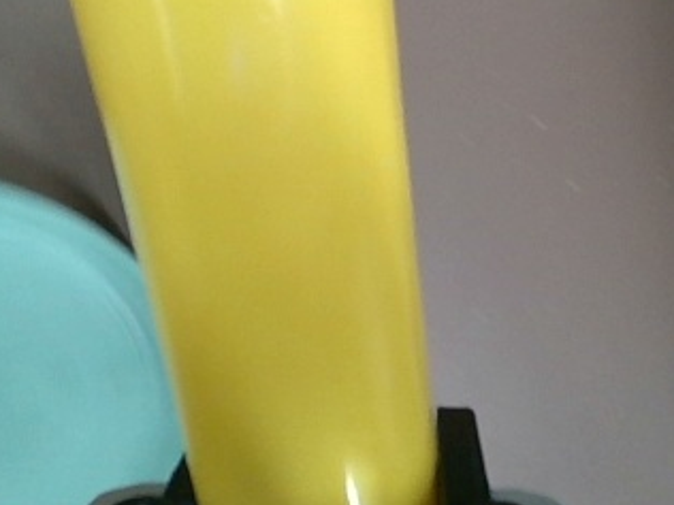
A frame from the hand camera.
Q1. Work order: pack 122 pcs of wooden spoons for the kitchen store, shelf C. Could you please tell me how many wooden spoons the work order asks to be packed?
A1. The work order asks for 122 pcs of wooden spoons.

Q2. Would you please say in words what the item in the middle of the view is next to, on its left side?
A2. It is next to a rounded, light turquoise object.

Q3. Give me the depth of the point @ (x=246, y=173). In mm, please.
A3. about 91mm

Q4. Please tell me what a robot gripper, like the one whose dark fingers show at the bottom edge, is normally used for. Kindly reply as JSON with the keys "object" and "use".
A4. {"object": "robot gripper", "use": "grasping and holding things"}

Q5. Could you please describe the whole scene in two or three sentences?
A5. A smooth, shiny yellow object fills the middle of the view, between two dark gripper fingers at the bottom edge. To its left is part of a rounded, light turquoise object. Both are seen against a plain greyish surface, and the picture is slightly blurry.

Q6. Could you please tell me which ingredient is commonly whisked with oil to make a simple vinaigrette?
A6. Vinegar

